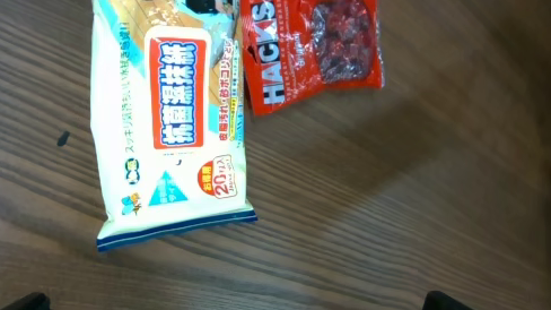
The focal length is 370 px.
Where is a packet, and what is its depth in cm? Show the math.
Location: (167, 117)
Edge pixels: (92, 114), (242, 107)
Size in pixels = sqrt((242 - 92)^2 + (114 - 107)^2) = 150 px
True size: about 11.9 cm
Depth = focal length * true size / size in pixels = 370 * 11.9 / 150 = 29.4 cm
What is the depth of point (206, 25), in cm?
26.6
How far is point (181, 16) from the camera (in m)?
0.26
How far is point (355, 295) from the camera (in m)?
0.43
